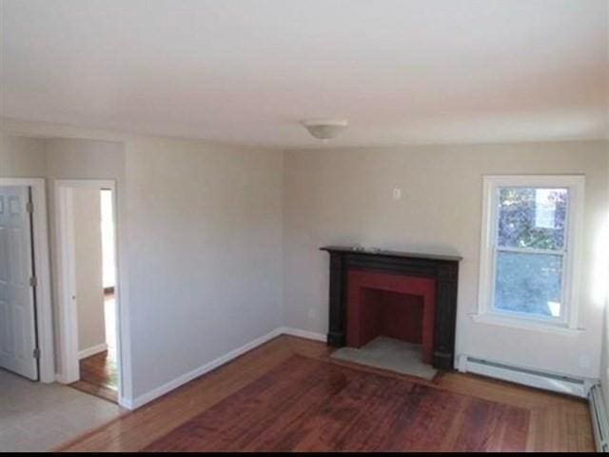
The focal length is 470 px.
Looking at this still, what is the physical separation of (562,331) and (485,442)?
148 centimetres

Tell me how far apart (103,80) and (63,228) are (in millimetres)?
2981

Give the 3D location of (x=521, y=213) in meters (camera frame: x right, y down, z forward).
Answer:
(2.18, -0.15, 4.66)

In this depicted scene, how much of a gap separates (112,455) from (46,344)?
5.62 feet

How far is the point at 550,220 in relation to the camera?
452cm

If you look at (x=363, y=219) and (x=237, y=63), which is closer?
(x=237, y=63)

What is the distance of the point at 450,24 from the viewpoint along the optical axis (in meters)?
1.21

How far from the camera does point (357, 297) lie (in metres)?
5.47

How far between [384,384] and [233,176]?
269 centimetres

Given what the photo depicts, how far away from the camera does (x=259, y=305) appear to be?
577cm

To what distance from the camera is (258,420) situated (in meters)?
3.95

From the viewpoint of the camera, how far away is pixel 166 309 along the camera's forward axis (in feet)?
14.6

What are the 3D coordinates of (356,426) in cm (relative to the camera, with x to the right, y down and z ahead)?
(43, 163, 384)

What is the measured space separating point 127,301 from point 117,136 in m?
1.41

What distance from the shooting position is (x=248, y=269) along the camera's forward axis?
18.2 ft

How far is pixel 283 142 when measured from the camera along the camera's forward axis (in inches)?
184

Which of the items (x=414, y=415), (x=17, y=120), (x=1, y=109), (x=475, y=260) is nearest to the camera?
(x=1, y=109)

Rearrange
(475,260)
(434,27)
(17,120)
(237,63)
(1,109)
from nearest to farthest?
(434,27) < (237,63) < (1,109) < (17,120) < (475,260)

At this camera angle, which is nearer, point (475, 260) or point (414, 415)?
point (414, 415)

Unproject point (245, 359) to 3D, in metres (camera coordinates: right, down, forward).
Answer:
(-0.67, 1.49, 5.31)

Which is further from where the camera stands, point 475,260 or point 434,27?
point 475,260

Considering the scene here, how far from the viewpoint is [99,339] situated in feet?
17.8

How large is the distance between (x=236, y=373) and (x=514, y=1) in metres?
4.53
